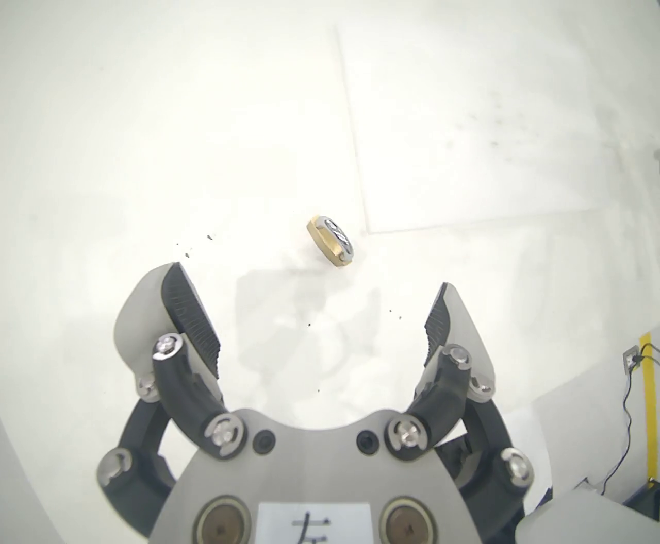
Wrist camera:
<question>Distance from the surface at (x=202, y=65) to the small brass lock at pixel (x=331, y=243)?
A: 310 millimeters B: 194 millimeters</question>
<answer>B</answer>
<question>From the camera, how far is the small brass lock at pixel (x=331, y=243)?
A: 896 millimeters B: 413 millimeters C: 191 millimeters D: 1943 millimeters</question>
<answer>C</answer>
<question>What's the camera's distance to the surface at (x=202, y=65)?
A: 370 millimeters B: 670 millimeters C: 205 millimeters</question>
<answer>C</answer>
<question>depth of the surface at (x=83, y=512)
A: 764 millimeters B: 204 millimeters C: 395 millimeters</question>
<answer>B</answer>
